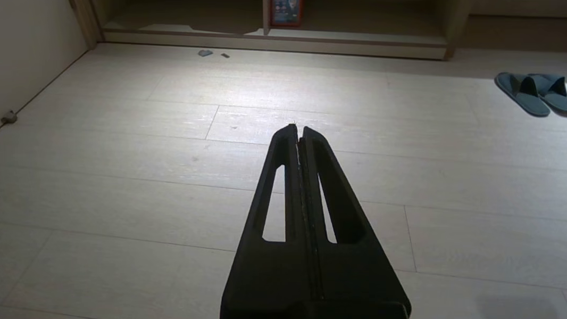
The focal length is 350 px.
| range to pixel (269, 68) | 1.5 meters. |
| slippers (x, y) | (533, 93) |
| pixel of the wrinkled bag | No wrinkled bag visible. |
